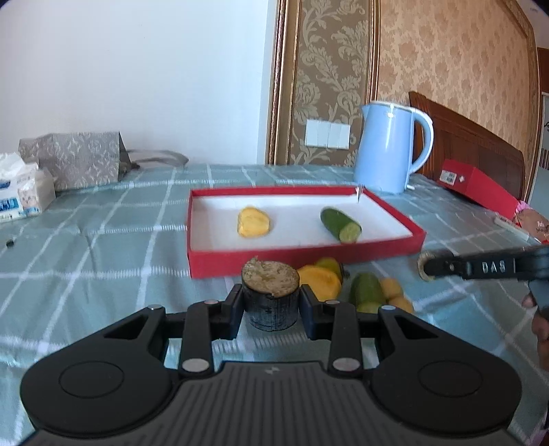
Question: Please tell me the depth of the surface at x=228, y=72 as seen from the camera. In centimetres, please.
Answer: 72.7

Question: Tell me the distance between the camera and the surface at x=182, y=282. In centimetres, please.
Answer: 24.1

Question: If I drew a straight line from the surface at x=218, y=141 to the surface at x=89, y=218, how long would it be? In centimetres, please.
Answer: 56.4

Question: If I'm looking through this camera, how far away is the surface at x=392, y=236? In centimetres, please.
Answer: 36.9

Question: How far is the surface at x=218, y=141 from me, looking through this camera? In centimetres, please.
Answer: 82.2

